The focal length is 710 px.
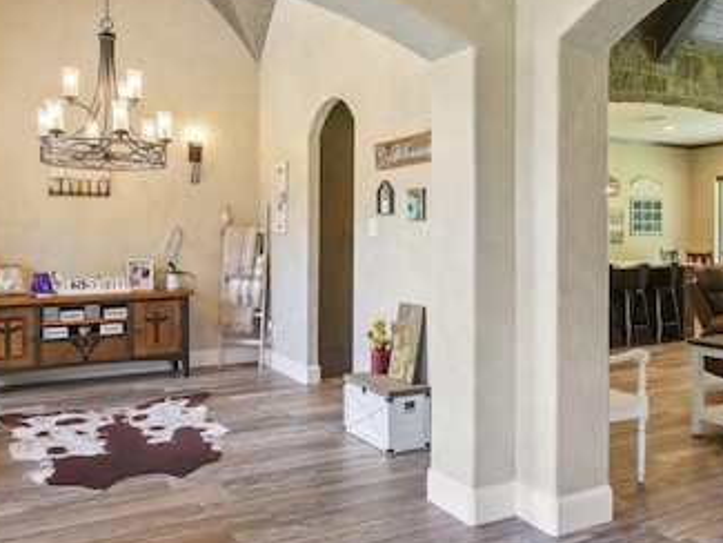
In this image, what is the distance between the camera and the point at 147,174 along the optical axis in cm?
654

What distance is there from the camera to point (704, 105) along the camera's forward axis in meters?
6.69

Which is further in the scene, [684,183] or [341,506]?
[684,183]

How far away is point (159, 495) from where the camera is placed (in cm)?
362

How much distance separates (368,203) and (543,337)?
2.52 meters

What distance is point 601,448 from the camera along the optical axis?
3306 mm

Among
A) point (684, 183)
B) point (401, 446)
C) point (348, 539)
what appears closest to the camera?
point (348, 539)

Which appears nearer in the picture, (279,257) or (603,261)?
(603,261)

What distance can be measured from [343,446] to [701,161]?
10.9 metres

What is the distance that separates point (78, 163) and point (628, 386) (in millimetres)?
4832

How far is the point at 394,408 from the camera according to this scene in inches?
169

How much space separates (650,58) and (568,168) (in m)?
3.89

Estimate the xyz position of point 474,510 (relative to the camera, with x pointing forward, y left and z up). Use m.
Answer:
(3.26, -0.51, -1.07)

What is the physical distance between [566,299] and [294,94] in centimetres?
393

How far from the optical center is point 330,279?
6323mm

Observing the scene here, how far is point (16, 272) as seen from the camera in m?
6.01

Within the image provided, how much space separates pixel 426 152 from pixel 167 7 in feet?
11.2

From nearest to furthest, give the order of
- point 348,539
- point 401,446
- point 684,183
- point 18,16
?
point 348,539
point 401,446
point 18,16
point 684,183

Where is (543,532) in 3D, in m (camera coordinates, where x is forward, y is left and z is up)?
(3.19, -0.80, -1.14)

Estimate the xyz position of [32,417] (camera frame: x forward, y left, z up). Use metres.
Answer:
(5.07, 2.33, -1.02)

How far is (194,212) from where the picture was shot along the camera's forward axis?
6792mm

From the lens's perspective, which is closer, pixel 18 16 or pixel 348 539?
pixel 348 539

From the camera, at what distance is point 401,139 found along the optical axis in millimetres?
4876
